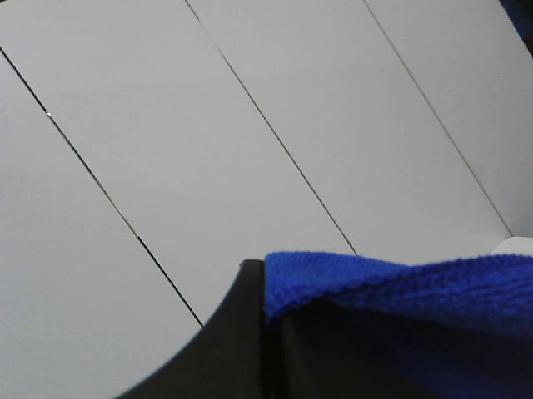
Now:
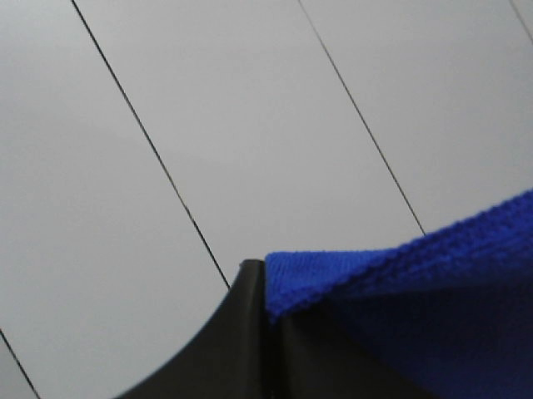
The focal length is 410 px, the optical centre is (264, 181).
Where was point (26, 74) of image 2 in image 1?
out of view
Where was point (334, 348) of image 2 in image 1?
on the gripper
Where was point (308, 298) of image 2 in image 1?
on the gripper
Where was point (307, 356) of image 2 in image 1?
on the gripper
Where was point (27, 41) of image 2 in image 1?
out of view
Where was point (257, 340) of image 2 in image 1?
on the gripper
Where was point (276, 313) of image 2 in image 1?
on the gripper
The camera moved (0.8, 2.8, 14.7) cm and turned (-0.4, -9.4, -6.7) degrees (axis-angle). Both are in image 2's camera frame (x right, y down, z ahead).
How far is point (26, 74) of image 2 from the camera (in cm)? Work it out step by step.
In image 1: out of view, so can't triangulate
Depth ≈ 47.7 cm
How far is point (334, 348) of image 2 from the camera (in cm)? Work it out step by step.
In image 1: it moves with the camera, so can't triangulate
Depth ≈ 7.3 cm
